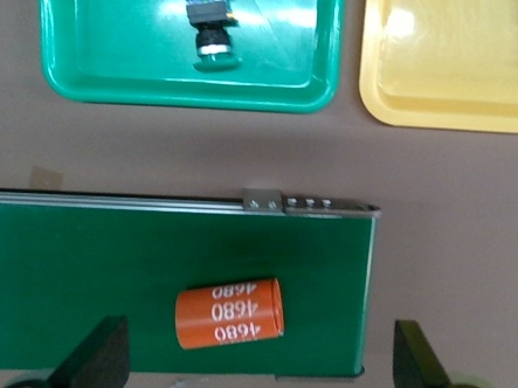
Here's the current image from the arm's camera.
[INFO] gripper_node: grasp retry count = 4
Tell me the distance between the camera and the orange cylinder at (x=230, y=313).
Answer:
36.3 cm
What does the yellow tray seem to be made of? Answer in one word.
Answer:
Plastic
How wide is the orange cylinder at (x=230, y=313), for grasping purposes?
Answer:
4.8 cm
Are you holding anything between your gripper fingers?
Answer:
No, nothing is held.
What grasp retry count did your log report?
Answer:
The log reported a grasp retry count of 4.
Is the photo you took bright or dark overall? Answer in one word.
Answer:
Bright
